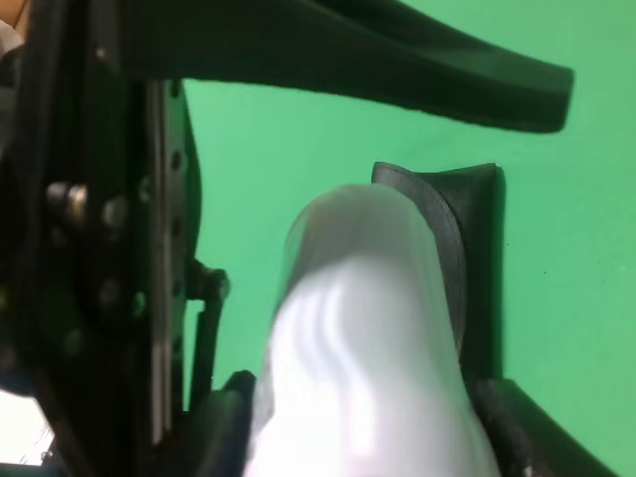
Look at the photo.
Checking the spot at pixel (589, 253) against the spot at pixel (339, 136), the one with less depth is the spot at pixel (589, 253).
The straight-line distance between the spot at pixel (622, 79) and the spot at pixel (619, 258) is ninety-six millimetres.
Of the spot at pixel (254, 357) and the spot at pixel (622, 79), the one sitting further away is the spot at pixel (254, 357).
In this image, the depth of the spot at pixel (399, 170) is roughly four hundred fifty-two millimetres.
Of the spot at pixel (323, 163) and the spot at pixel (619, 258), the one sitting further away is the spot at pixel (323, 163).
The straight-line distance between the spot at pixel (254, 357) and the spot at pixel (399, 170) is one hundred seventy millimetres.
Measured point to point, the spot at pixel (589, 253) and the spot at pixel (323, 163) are two hundred thirteen millimetres apart.
